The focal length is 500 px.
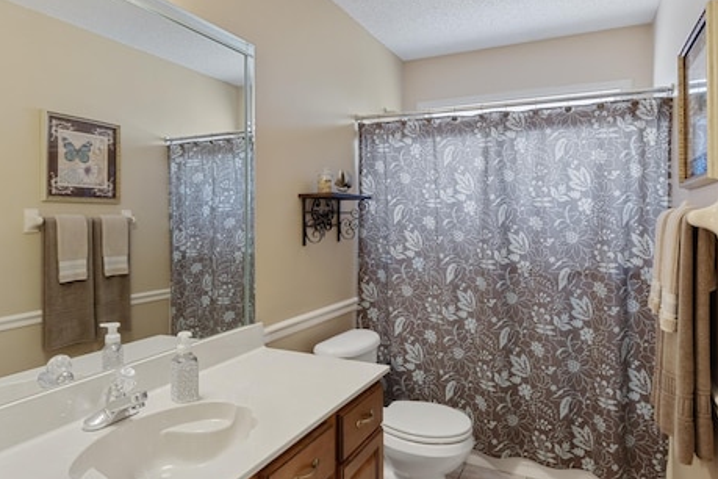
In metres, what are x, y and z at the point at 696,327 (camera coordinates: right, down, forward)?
(0.95, 0.25, 1.47)

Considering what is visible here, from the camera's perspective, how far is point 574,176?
7.97ft

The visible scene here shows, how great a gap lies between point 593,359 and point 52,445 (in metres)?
2.23

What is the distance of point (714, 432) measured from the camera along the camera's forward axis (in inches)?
58.5

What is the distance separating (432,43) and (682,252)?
2106mm

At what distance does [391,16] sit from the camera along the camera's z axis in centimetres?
269

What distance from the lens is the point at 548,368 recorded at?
251cm

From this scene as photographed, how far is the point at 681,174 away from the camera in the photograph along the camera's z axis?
197 cm

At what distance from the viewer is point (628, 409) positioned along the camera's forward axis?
2419mm

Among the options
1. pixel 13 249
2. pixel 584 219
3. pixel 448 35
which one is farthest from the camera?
pixel 448 35

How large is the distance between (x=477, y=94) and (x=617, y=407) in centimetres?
196

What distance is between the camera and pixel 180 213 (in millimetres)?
1605

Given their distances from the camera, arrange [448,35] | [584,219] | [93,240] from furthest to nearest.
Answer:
[448,35] > [584,219] > [93,240]

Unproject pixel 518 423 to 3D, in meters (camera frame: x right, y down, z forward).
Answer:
(0.80, 0.92, 2.59)

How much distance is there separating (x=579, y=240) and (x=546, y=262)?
18 centimetres

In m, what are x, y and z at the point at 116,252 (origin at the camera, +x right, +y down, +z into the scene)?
(-0.69, 0.04, 1.40)

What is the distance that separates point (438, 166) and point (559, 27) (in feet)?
3.67

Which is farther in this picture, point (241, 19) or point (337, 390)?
point (241, 19)

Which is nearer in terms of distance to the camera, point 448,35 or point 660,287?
point 660,287

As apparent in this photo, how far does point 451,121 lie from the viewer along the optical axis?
8.58 ft

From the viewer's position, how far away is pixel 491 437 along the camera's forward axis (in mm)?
2638

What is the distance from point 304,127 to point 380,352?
130 centimetres

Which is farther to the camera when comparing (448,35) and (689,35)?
(448,35)
